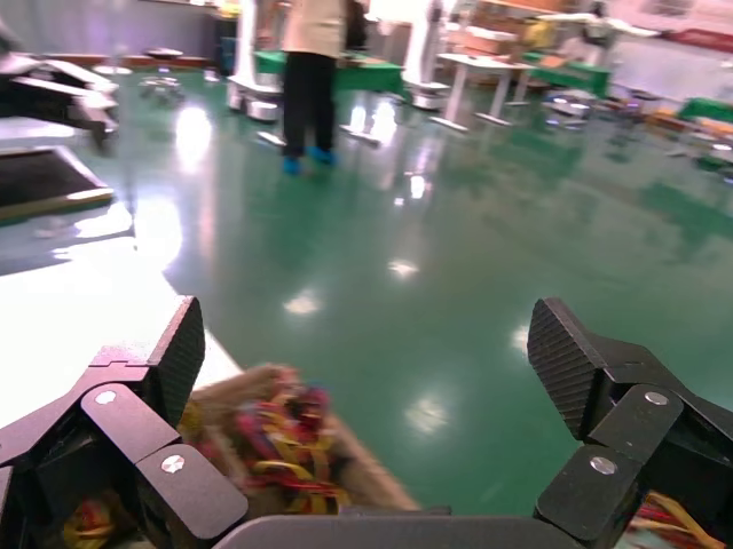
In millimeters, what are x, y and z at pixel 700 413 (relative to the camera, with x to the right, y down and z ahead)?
(63, 27, 98)

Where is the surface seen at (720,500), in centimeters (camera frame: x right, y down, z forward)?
(6.4, 4.1, 9.4)

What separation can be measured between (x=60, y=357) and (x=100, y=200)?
29.42 inches

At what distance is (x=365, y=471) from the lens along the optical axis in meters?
0.379

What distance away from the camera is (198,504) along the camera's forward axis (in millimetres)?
70

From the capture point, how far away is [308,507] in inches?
13.64

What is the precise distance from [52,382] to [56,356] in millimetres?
58

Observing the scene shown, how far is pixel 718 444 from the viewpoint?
0.094m

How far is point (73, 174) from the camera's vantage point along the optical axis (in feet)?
4.624

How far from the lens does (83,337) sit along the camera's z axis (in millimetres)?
809

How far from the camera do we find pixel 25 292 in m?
0.886

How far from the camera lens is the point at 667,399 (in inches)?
3.91

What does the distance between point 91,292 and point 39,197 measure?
1.820 feet

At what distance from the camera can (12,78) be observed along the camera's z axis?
0.919ft

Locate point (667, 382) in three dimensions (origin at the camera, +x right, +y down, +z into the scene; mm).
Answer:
(62, 23, 107)
